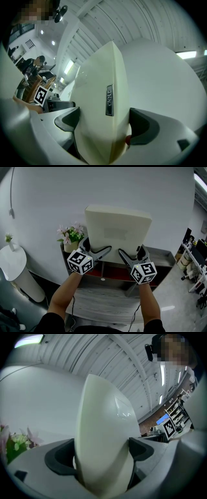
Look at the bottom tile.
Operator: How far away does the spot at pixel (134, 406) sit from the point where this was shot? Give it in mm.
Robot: 2594 mm.
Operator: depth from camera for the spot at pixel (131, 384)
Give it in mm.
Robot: 1492 mm.
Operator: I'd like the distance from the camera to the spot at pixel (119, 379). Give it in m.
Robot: 1.310 m.
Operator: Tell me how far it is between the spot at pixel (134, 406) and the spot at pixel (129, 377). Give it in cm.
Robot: 180.4 cm.
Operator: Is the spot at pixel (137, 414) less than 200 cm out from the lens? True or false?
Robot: False.
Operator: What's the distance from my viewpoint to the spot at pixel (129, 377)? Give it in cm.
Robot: 126.1 cm.
